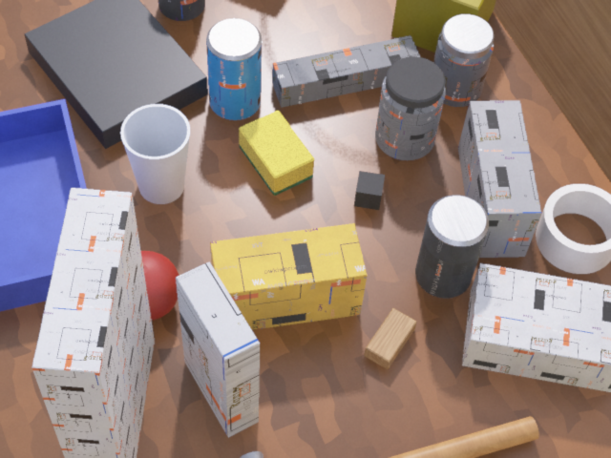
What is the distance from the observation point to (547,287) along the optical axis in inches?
49.74

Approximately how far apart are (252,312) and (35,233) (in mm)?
285

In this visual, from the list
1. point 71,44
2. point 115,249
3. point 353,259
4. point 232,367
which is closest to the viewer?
point 115,249

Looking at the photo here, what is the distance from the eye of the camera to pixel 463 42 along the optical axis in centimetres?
139.3

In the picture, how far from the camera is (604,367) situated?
4.016 ft

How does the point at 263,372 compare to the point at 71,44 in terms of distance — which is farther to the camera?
the point at 71,44

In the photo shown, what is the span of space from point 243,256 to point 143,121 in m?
0.218

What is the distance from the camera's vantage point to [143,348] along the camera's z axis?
1.195 m

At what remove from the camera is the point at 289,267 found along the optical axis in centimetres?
123.3

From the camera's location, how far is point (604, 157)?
1.724 m

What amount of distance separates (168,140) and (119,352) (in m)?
0.391

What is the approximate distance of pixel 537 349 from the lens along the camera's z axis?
1222 millimetres

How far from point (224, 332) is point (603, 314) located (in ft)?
1.421

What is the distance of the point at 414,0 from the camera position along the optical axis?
1463mm

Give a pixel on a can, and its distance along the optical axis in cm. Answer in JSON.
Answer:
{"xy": [234, 69], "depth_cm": 136.2}

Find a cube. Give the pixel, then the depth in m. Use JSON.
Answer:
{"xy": [368, 190], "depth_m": 1.363}

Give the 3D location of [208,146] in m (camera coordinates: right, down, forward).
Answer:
(-0.120, -0.102, 1.427)

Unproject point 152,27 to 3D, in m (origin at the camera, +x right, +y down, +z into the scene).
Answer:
(-0.197, -0.260, 1.481)

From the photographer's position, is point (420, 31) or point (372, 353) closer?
point (372, 353)
